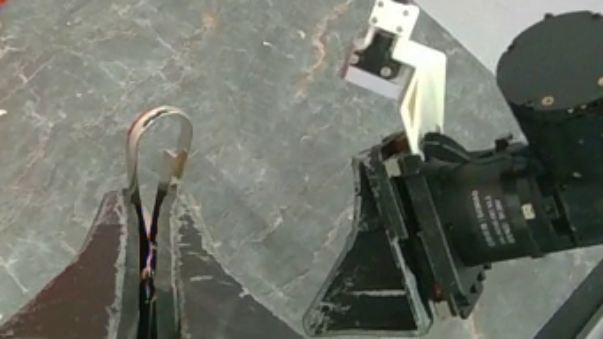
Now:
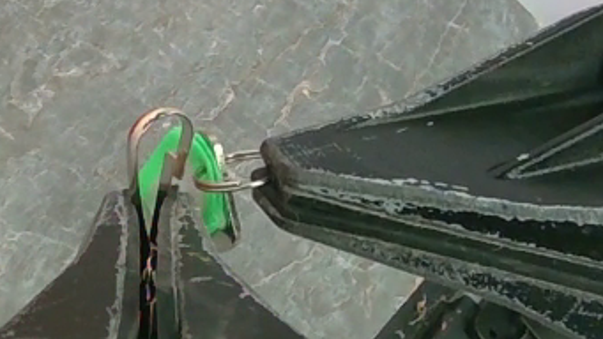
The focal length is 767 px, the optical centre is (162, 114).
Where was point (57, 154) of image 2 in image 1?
hidden
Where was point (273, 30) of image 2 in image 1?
[318, 159]
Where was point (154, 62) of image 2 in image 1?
[206, 186]
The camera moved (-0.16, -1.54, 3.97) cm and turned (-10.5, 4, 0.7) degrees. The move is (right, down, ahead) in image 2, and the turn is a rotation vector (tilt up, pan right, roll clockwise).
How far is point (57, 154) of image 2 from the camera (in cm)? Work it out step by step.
Match in image 1: hidden, so can't triangulate
Depth ≈ 46.2 cm
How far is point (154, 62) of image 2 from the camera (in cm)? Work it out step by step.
Match in image 1: (206, 186)
Lens distortion: small
Corrected for the turn = (206, 186) rotated by (10.5, -4, -0.7) degrees = (152, 45)
Parallax in y = 45 − 62 = -17 px
Pixels from centre = 45 − 114 = -69 px
Depth = (focal length × move down − pixels from centre × move ahead) ÷ parallax = (767 × (-1.54) − (-69) × 3.97) ÷ (-17) = (-1181.18 − (-273.93)) ÷ (-17) = -907.25 ÷ (-17) = 53.4 cm
